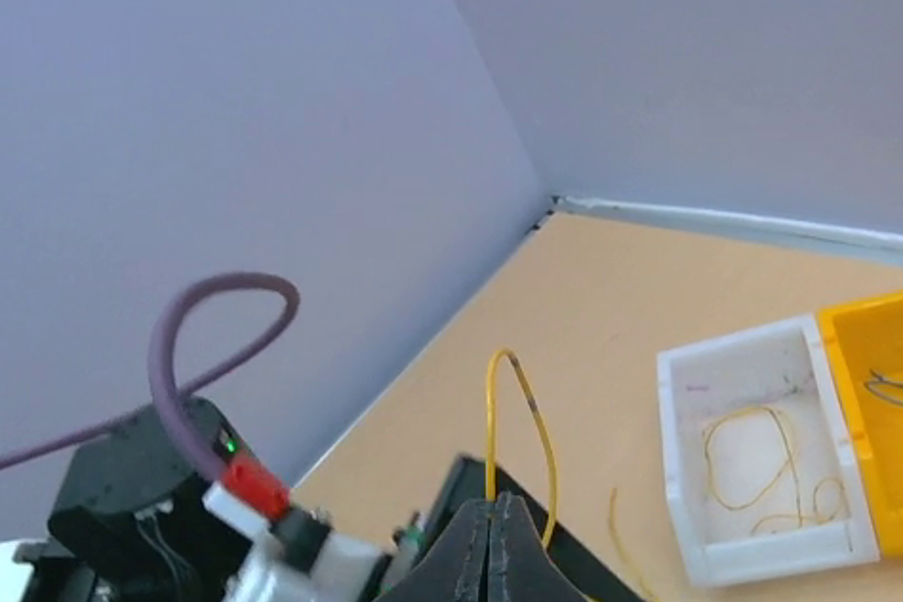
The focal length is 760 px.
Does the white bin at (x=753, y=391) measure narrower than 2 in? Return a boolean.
False
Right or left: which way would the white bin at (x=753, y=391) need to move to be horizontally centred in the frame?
Left
